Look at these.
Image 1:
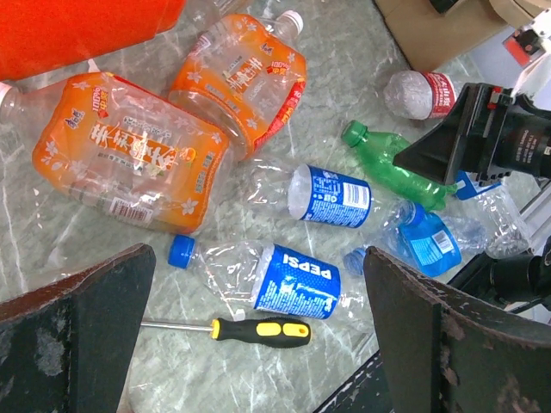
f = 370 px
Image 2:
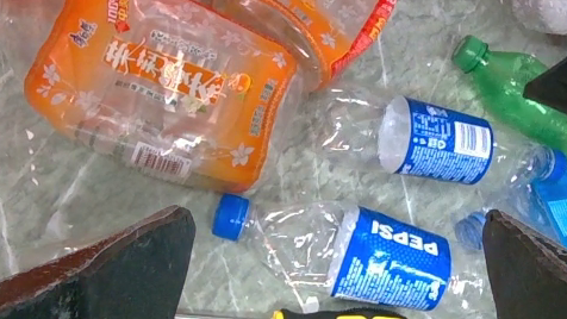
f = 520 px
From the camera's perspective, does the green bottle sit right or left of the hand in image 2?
right
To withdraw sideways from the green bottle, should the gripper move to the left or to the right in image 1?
left
